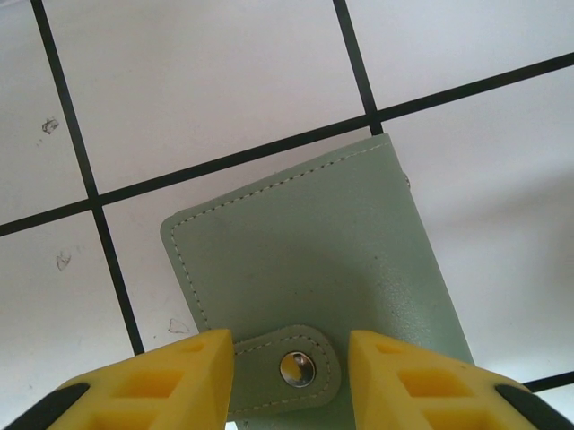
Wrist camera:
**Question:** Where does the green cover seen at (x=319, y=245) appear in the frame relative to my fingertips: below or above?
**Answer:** above

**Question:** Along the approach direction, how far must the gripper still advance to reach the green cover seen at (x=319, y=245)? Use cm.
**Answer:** 1.4 cm

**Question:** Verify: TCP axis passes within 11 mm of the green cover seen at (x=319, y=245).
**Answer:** no

